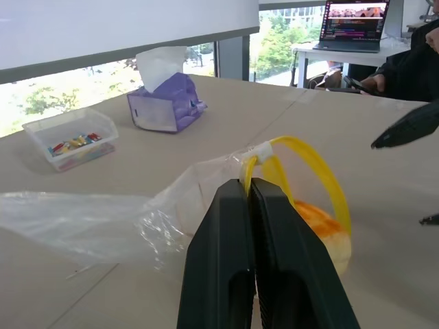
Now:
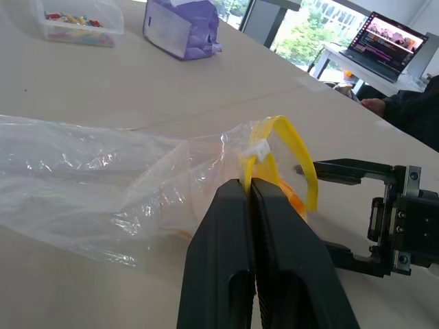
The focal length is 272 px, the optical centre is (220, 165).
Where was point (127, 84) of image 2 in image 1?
[139, 180]
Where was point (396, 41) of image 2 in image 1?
[361, 15]
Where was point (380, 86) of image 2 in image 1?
[366, 61]
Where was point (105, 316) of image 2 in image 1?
out of view
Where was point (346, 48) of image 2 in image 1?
[317, 41]
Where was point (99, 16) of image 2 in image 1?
[93, 129]
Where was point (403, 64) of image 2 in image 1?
[378, 31]
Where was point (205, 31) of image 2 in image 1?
[186, 100]
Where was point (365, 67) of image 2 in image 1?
[344, 50]
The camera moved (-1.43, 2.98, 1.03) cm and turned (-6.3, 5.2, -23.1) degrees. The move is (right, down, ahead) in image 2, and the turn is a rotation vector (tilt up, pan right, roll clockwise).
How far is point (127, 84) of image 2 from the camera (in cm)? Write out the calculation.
Same point in image 1: (139, 180)
Lens distortion: small
Corrected for the turn = (139, 180) rotated by (6.3, -5.2, 23.1) degrees = (118, 112)
Disparity in y = 112 - 84 = 28 px
Pixels from centre = 112 - 165 = -53 px
Depth = (focal length * move down - pixels from centre * move ahead) / disparity = (272 * 2.98 - (-53) * 1.03) / 28 = (810.56 - (-54.59)) / 28 = 865.15 / 28 = 30.9 cm
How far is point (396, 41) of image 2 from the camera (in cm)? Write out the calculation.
Same point in image 1: (361, 15)
Lens distortion: small
Corrected for the turn = (361, 15) rotated by (6.3, -5.2, 23.1) degrees = (391, 48)
Disparity in y = 48 - 41 = 7 px, too small to triangulate
Estimated depth: about 128.3 cm
